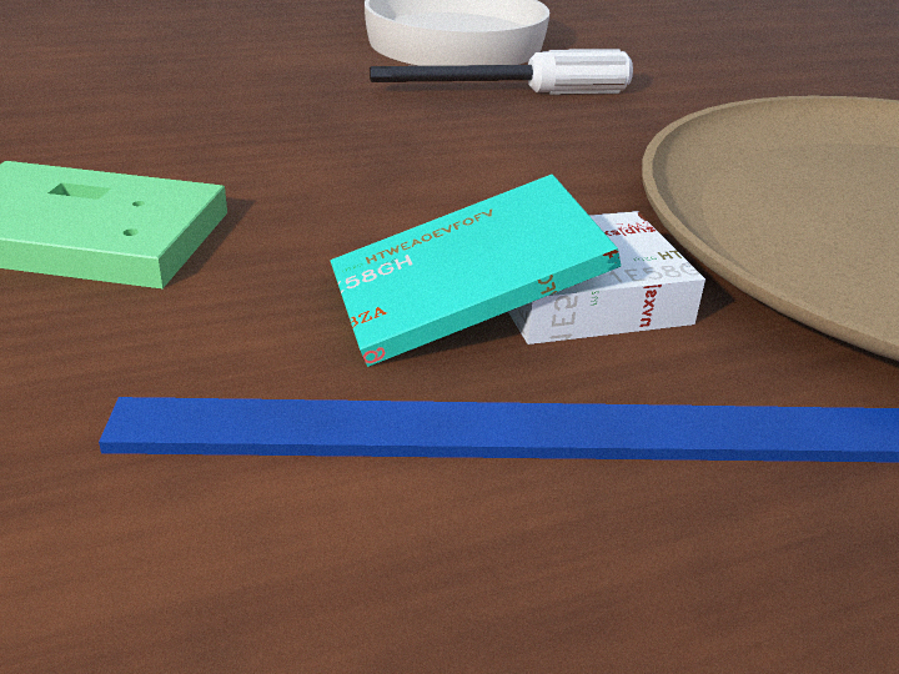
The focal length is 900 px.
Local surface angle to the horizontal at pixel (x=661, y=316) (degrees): 90
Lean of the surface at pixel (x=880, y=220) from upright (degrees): 90
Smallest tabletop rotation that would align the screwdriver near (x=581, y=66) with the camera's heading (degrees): 78
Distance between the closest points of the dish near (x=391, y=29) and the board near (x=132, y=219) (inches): 7.7
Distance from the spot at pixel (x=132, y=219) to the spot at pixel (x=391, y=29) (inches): 9.3
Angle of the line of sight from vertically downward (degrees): 56
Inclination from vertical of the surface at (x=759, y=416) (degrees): 90
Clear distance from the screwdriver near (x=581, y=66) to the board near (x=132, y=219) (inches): 5.5
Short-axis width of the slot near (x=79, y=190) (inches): 0.4
